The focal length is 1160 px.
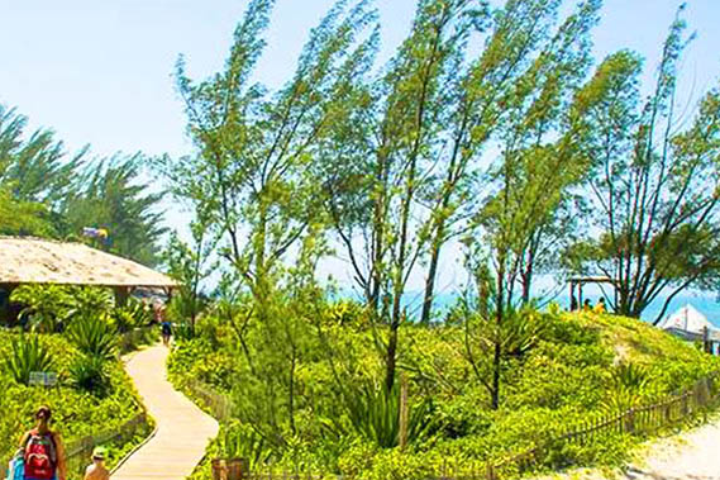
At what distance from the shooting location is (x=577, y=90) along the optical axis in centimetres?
2723

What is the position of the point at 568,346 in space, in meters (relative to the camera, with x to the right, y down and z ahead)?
(5.52, 2.82, 30.98)

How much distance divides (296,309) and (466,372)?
9.95m

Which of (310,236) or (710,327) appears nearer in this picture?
(310,236)

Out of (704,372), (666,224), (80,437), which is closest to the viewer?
(80,437)

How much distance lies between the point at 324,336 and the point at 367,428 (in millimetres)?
1878

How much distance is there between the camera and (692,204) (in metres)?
40.8

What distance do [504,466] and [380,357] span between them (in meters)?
5.64

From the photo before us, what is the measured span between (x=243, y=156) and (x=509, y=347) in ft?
25.7

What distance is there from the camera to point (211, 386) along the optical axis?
25.7m

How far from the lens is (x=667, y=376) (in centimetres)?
2614

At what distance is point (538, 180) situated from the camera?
22011mm

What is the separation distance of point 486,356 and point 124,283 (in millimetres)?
20264

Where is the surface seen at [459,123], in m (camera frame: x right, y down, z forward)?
(1.85, -2.16, 21.77)

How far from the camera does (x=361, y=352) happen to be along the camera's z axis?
23.1 meters

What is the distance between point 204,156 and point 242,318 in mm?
11731

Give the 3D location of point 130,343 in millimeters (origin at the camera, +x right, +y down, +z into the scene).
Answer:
(-7379, 3344, 37106)

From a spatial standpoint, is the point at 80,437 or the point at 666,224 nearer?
the point at 80,437

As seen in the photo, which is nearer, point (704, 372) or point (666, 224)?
point (704, 372)

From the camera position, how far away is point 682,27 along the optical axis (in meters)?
40.2

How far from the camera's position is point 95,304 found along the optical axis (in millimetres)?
35444

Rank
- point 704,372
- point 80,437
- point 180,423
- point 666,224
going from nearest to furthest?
point 80,437, point 180,423, point 704,372, point 666,224

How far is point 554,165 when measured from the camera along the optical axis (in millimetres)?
22360
